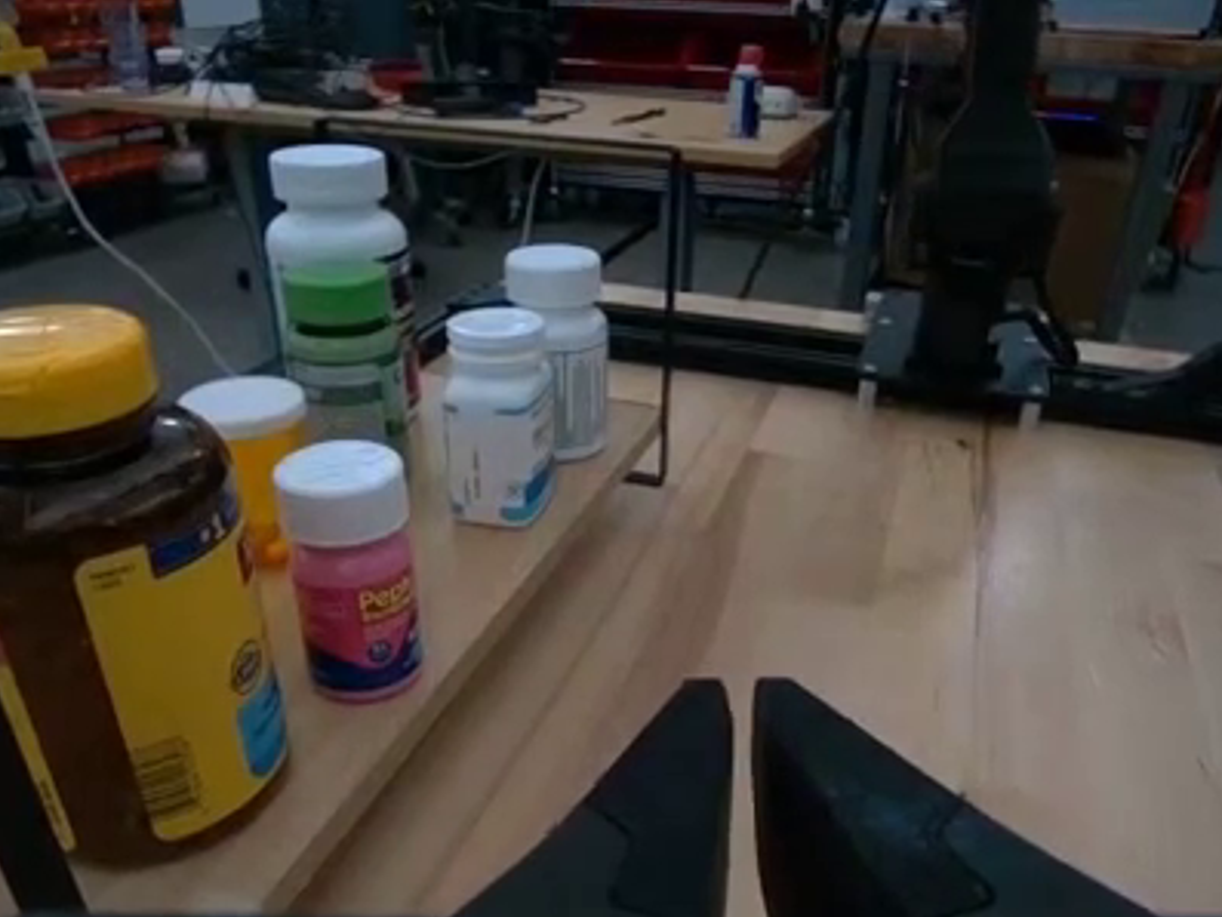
Input: If the robot was trying to centre the yellow lid, did its aim overshoot to the right?
Output: Yes
Input: If the image were flipped horizontally, which would be further left, the yellow lid or the small white bottle at (503,380)?
Output: The small white bottle
Input: Would pulling the pink medicine bottle at (337,478) to the left bring it closer to the centre of the photo?
Output: No
Input: Would cropping away the right half of this picture keep the pink medicine bottle at (337,478) in view?
Output: Yes
